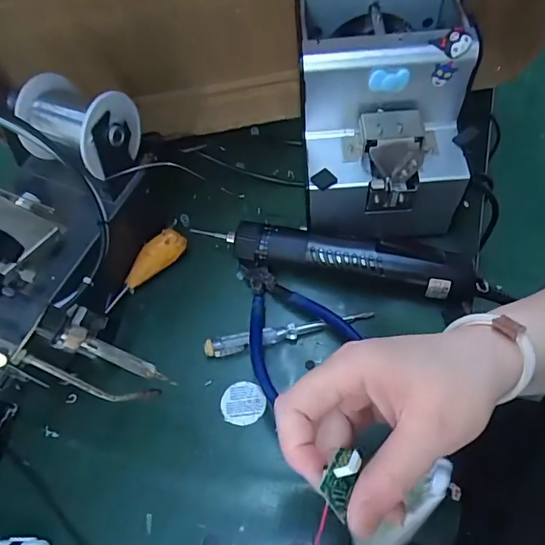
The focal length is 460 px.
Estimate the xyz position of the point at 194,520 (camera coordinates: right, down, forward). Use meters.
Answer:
(-0.055, 0.175, 0.321)

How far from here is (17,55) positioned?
418 millimetres

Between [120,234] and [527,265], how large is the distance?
144.0cm

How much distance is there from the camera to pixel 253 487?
326 mm

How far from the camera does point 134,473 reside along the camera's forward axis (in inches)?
13.25

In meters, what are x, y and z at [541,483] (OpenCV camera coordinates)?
(0.156, 0.122, 0.260)

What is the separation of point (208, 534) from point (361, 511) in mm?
164

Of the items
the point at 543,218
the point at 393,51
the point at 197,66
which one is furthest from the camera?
the point at 543,218

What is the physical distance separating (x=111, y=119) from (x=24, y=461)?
0.871 feet

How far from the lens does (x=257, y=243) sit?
39.3 centimetres

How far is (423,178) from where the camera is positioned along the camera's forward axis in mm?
351

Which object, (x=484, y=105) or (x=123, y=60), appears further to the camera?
(x=484, y=105)

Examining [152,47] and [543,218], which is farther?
[543,218]

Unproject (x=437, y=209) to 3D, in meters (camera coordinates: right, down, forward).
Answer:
(0.137, -0.052, 0.380)

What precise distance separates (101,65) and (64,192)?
13.4 centimetres

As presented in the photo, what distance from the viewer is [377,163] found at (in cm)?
35.1

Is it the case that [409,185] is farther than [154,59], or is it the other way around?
[154,59]

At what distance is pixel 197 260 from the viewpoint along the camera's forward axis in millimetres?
425

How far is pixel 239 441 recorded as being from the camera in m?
0.341

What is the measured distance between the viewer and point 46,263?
347mm

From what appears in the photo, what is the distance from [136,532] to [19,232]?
229 millimetres

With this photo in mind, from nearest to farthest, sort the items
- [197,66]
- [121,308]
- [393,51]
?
[393,51]
[121,308]
[197,66]

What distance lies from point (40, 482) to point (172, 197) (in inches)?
10.20
